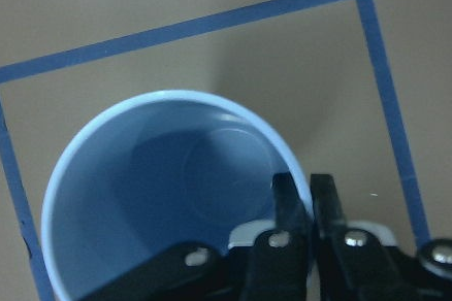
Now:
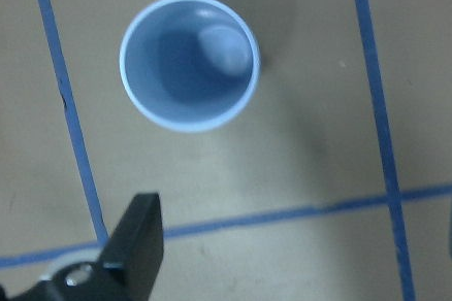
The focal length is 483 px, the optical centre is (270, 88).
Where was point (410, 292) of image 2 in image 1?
out of view
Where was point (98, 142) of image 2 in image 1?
hidden
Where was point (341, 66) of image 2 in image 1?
[369, 191]
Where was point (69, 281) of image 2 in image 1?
on the gripper
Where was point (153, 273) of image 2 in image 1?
on the gripper
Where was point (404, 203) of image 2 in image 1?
out of view
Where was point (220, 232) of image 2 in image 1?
out of view
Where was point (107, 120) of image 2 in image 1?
hidden
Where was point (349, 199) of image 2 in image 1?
out of view
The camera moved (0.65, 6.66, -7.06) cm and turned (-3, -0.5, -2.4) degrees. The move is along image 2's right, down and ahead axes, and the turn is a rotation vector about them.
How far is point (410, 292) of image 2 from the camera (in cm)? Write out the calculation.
In image 1: out of view, so can't triangulate
Estimated depth ~ 38.7 cm
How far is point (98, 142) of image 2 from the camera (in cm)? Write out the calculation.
In image 1: hidden, so can't triangulate
Estimated depth ~ 38.9 cm
